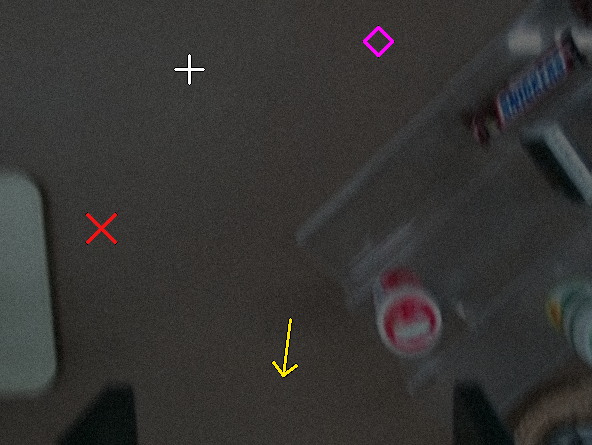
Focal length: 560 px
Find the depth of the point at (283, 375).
64.1 centimetres

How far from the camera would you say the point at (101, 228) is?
63.4 centimetres

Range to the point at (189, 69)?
59.9 centimetres

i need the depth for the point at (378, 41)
58.0 centimetres

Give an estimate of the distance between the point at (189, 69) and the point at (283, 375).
35.3 centimetres

